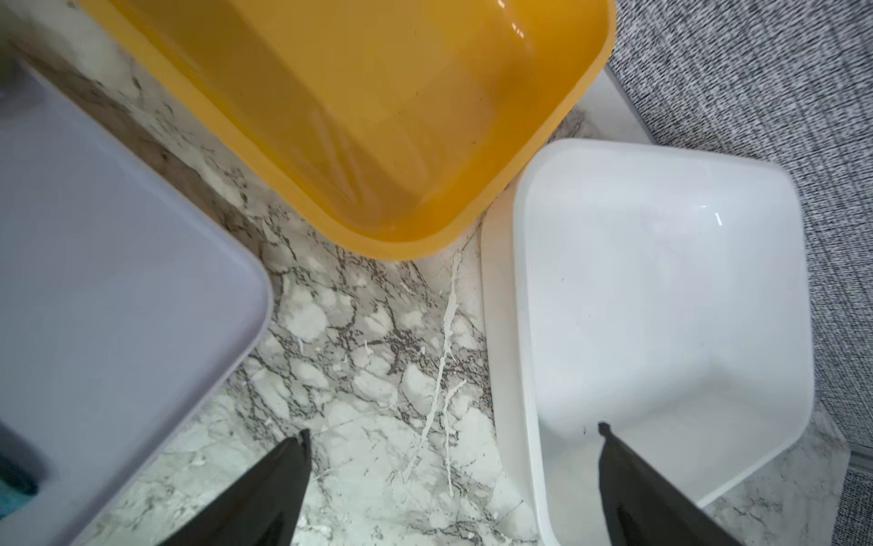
Forward distance along the approach axis, fingertips to the white box at x=662, y=308?
roughly 20.8 cm
The white box at x=662, y=308 right of the gripper? Write 1 for yes and 0 for no.
1
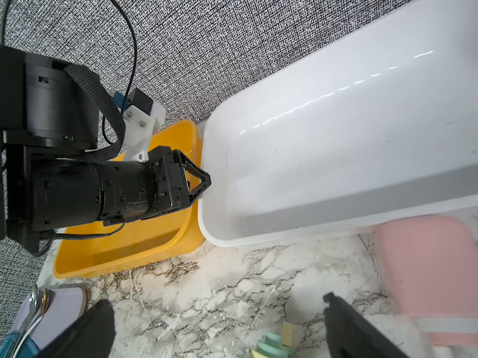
Forward distance along the approach axis, fingertips to the pink sharpener at x=434, y=277?
roughly 4.4 cm
The pink sharpener at x=434, y=277 right of the gripper? Write 1 for yes and 0 for no.
1
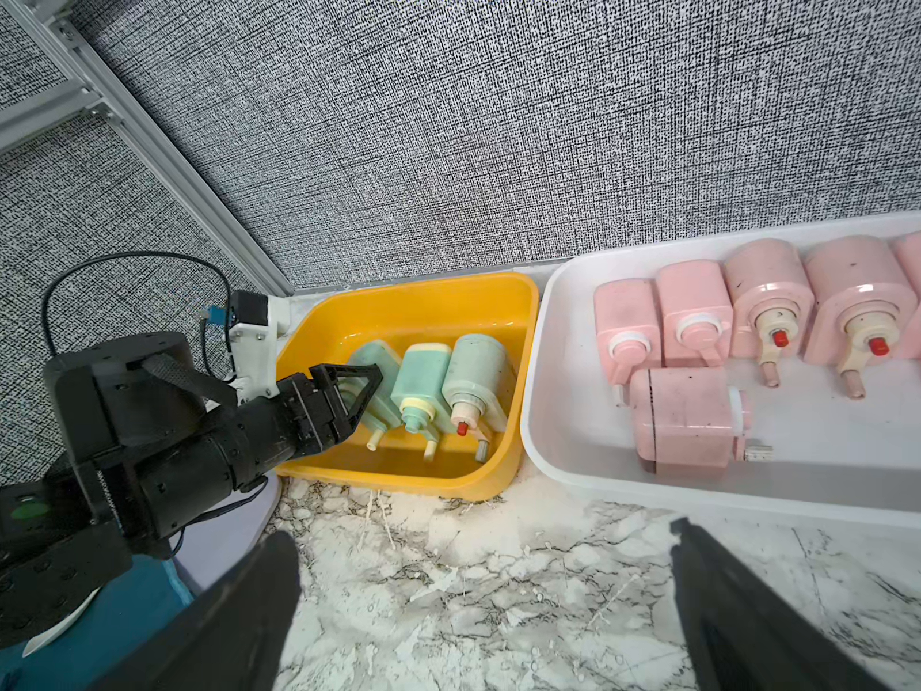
Forward distance along the approach axis, fingertips to the white tray at x=871, y=454?
roughly 16.2 cm
The white tray at x=871, y=454 right of the gripper? Write 1 for yes and 0 for no.
1
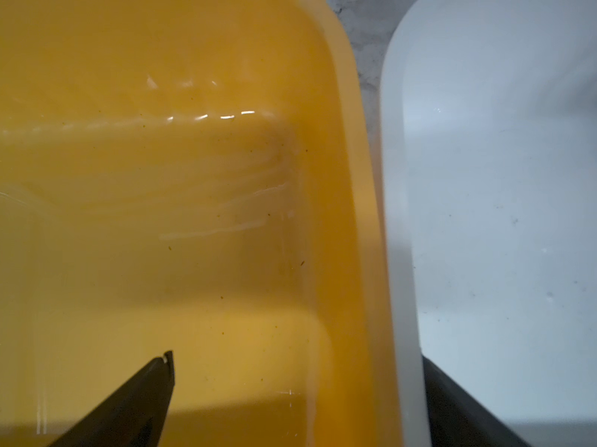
Forward distance along the approach axis, fingertips to the yellow box at x=345, y=115?
roughly 3.0 cm
The yellow box at x=345, y=115 right of the gripper? Write 1 for yes and 0 for no.
1
